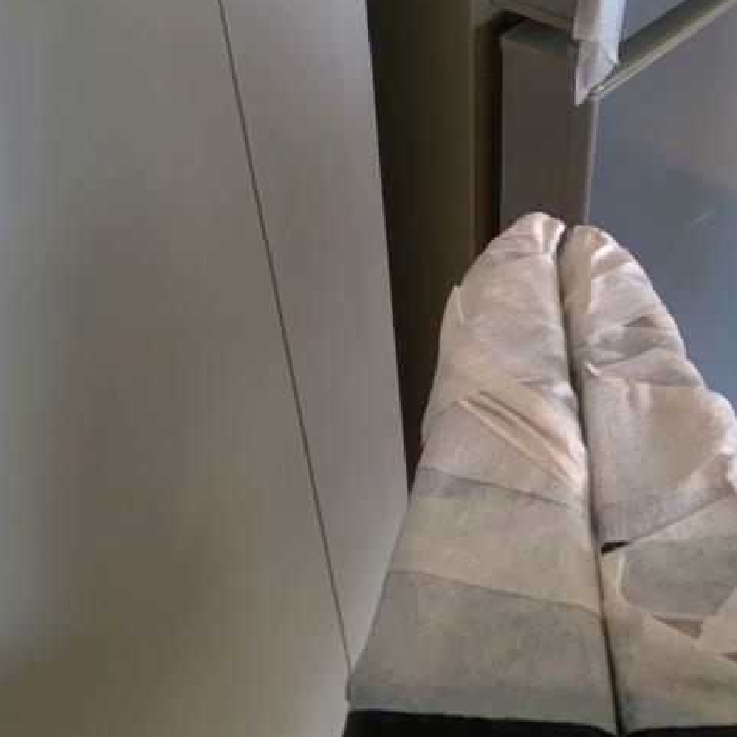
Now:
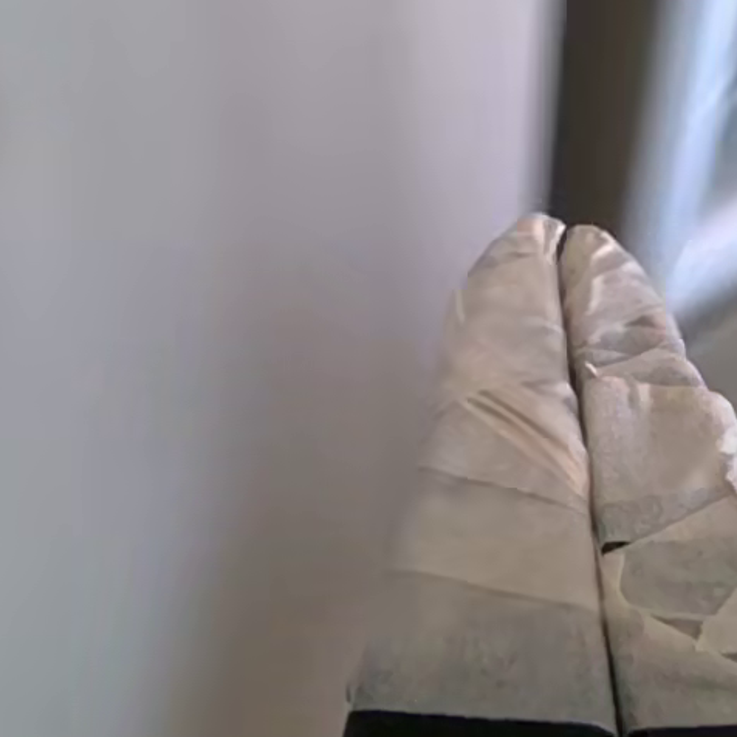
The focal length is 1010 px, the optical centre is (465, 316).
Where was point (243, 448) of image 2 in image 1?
[43, 47]
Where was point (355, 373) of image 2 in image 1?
out of view
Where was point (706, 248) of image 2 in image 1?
out of view
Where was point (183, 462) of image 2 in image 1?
out of view
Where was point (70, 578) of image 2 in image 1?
out of view
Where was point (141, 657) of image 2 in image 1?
out of view
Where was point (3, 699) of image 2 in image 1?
out of view
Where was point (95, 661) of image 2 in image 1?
out of view
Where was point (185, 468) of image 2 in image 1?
out of view
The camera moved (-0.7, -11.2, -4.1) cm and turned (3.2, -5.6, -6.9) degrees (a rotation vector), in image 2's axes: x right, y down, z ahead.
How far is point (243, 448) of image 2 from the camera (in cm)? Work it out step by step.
Match in image 1: (43, 47)
Lens distortion: small
Without the rotation = (43, 47) rotated by (-3.2, 5.6, 6.9) degrees = (189, 74)
Parallax in y = 74 - 448 = -374 px
Pixels from centre = 74 - 316 = -242 px
Depth = (focal length · move down - pixels from centre · move ahead) / parallax = (1010 · (-11.2) - (-242) · (-4.1)) / (-374) = (-11312 - 992.2) / (-374) = -12304.2 / (-374) = 32.9 cm
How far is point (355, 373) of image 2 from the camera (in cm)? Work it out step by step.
Match in image 1: out of view, so can't triangulate
Depth ≈ 34.8 cm
